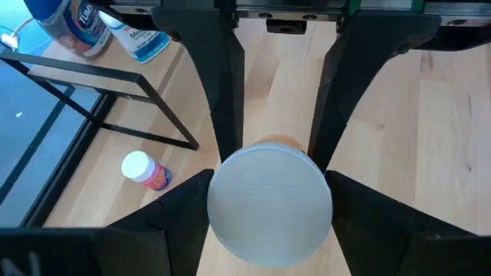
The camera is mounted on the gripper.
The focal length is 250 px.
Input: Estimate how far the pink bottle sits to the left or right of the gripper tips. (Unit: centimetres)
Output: 14.8 to the left
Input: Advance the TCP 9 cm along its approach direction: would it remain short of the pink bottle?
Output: yes
